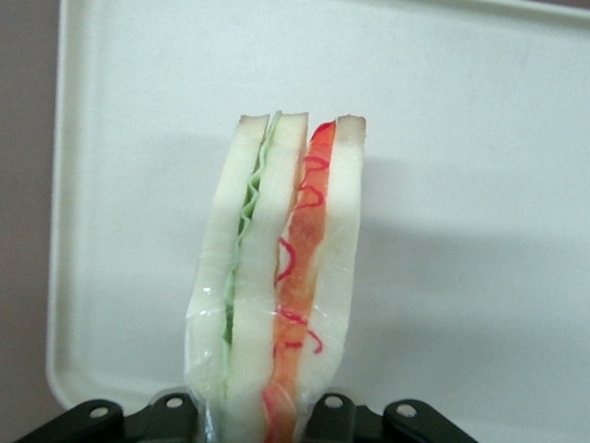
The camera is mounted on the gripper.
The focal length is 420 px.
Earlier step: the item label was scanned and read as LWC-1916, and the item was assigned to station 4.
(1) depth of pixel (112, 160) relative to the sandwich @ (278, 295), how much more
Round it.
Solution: 11 centimeters
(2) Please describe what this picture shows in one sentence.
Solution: The picture shows a sandwich in clear wrapping, with green and orange-red fillings between white bread slices, positioned between two black gripper fingers above a pale tray.
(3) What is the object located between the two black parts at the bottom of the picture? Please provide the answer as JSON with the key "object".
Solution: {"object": "wrapped sandwich"}
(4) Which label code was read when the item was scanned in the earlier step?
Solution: LWC-1916
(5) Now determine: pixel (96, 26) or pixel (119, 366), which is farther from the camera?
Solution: pixel (119, 366)
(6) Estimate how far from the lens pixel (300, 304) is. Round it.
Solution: 12 centimeters
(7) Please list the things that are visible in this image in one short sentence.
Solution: A wrapped sandwich, a pale tray and the black fingers of a gripper are visible.
